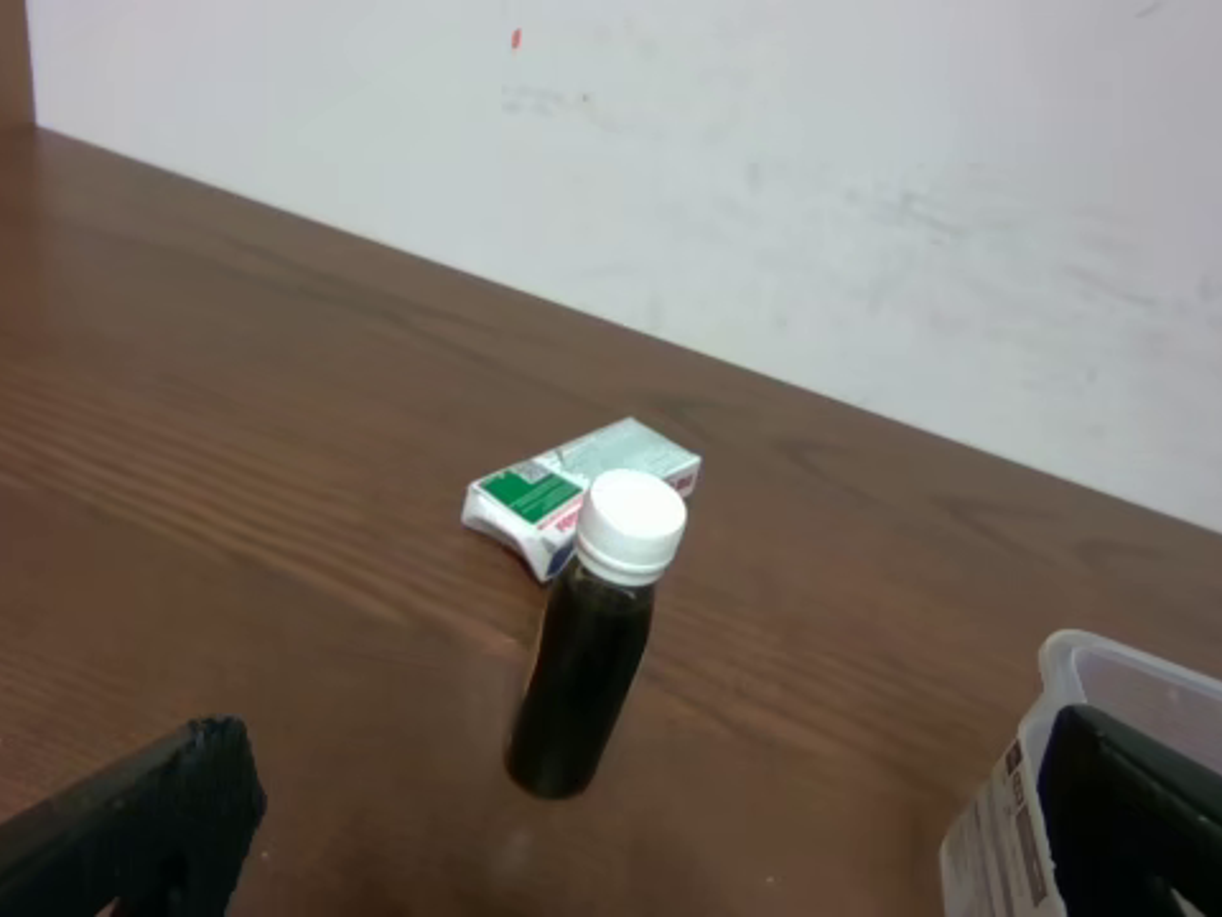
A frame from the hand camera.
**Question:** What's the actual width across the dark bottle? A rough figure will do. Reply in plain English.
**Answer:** Around 3 centimeters, I'd say.

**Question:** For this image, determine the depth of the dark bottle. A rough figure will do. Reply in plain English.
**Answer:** Somewhere near 23 centimeters.

